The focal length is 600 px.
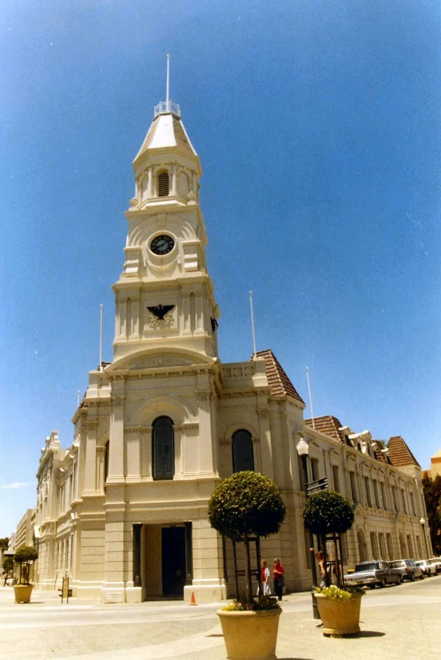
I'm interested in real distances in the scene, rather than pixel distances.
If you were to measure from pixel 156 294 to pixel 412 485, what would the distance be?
43.8 meters

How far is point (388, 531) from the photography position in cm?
5372

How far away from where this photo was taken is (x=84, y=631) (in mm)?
17656

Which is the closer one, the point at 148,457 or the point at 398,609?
the point at 398,609

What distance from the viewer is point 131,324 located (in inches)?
1372

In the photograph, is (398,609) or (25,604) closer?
(398,609)

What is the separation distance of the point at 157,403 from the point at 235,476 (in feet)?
55.1

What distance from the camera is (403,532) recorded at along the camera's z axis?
191ft

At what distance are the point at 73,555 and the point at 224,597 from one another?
43.7ft

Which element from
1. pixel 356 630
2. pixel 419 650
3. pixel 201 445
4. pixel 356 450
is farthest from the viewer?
pixel 356 450

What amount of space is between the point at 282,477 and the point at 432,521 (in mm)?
43133

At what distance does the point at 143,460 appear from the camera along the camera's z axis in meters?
31.6

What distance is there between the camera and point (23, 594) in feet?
108

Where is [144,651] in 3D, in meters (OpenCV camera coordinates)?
(-1.73, 7.34, 13.81)

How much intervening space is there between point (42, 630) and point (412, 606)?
12562 millimetres

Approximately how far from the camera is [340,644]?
13.7 metres

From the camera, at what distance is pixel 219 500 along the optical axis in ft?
51.7

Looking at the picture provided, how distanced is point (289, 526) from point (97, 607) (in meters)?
11.7

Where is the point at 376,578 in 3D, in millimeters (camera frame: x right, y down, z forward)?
(8726, 13902, 33875)

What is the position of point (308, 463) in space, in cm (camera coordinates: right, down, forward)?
(585, 883, 4009)

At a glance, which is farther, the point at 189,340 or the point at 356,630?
the point at 189,340

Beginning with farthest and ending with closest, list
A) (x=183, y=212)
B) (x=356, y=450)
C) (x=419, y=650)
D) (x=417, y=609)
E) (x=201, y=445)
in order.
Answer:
(x=356, y=450)
(x=183, y=212)
(x=201, y=445)
(x=417, y=609)
(x=419, y=650)

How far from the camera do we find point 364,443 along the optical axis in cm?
5506
